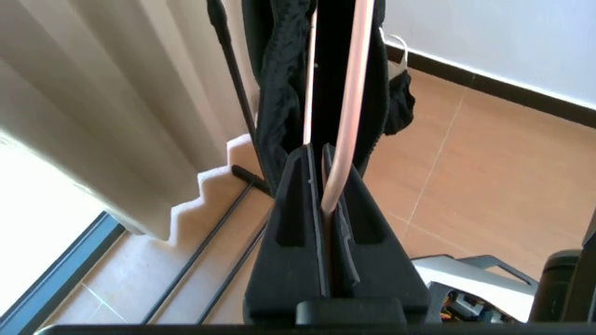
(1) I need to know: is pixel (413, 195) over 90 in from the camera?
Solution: Nope
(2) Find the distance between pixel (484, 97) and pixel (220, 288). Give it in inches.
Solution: 58.8 in
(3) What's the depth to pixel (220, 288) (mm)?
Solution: 1105 mm
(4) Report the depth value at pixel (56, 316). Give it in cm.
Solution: 110.5 cm
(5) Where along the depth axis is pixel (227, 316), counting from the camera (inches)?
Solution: 41.4 in
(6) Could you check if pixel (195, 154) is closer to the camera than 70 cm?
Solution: Nope
